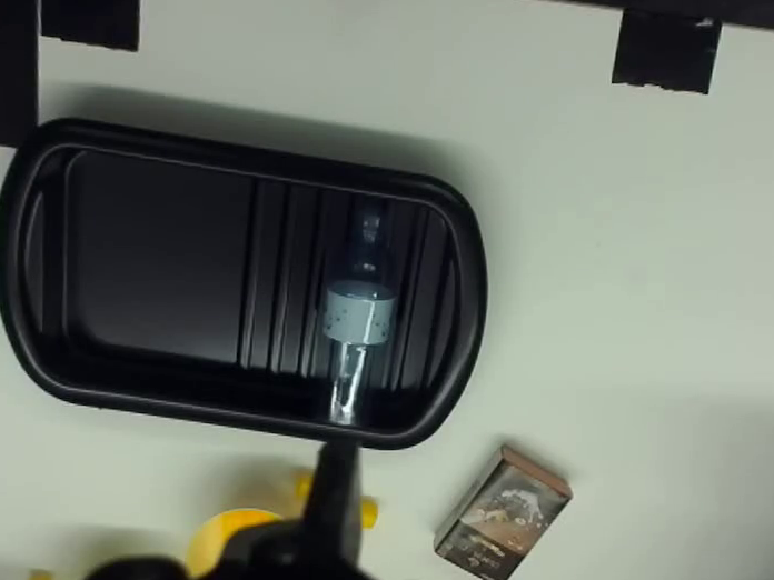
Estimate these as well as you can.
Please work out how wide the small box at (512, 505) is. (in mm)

51

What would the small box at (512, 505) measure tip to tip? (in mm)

78

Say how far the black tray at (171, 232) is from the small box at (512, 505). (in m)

0.24

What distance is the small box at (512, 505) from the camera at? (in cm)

47

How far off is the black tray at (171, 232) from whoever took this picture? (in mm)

443

